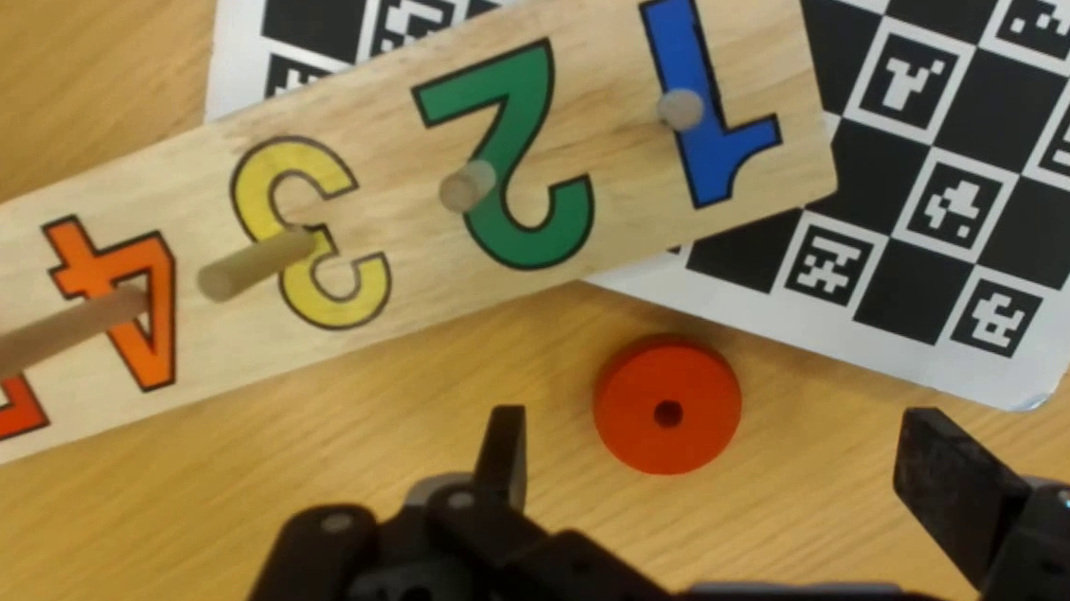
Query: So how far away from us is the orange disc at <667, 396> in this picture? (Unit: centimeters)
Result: 17.0 centimeters
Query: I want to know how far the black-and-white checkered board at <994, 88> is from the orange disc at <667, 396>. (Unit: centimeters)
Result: 9.5 centimeters
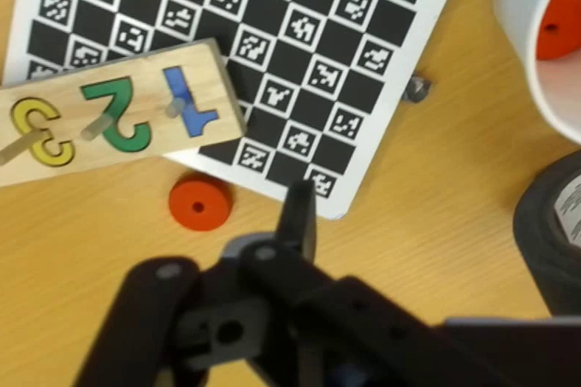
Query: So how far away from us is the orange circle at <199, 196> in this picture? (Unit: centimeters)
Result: 31.8 centimeters
